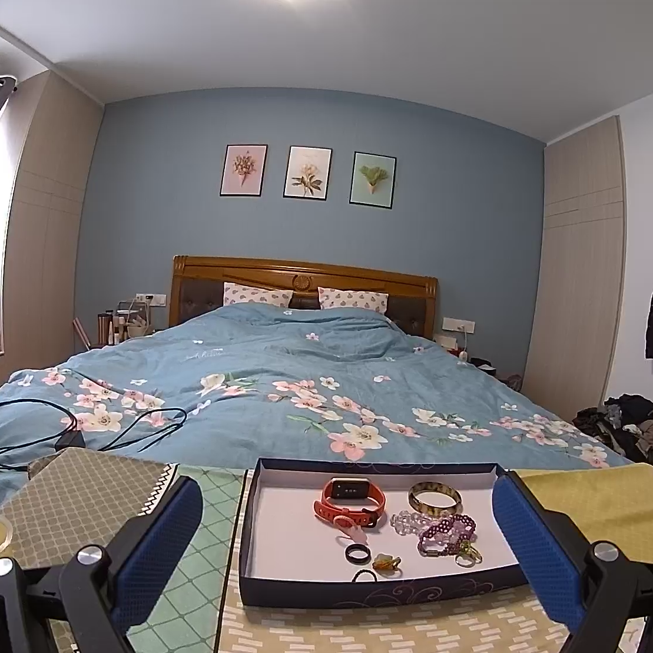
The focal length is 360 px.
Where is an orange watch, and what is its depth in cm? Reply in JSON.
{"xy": [341, 488], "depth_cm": 37.3}
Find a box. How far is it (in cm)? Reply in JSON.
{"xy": [291, 560], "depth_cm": 27.5}
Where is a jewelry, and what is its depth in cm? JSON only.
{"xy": [438, 488], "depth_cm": 41.1}
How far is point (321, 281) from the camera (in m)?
2.300
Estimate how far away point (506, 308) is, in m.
2.537
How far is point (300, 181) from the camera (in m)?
2.207
